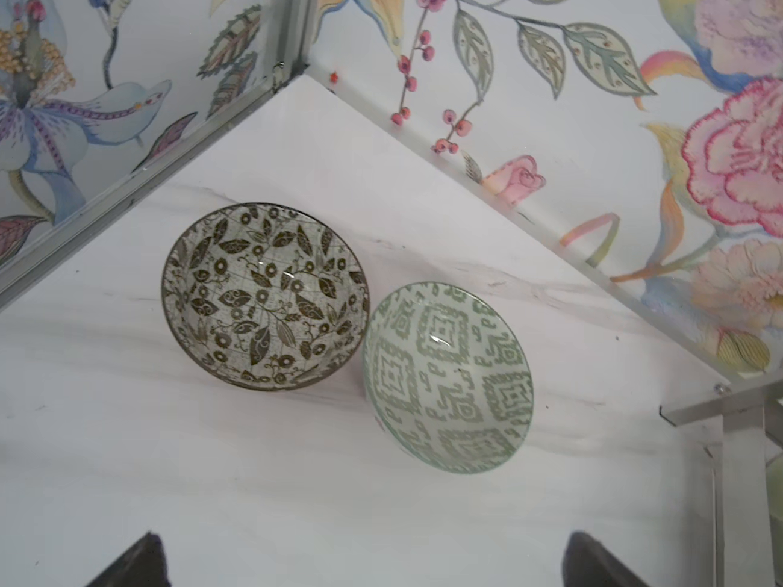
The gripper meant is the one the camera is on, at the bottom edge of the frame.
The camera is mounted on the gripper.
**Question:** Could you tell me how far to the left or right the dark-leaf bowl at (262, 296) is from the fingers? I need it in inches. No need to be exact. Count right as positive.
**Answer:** -3

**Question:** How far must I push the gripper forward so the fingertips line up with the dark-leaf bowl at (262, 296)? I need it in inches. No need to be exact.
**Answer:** 8

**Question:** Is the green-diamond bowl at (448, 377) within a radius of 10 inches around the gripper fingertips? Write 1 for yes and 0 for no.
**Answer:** 1

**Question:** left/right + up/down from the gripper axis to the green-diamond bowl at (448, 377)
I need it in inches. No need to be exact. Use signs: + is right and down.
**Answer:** 3, 3

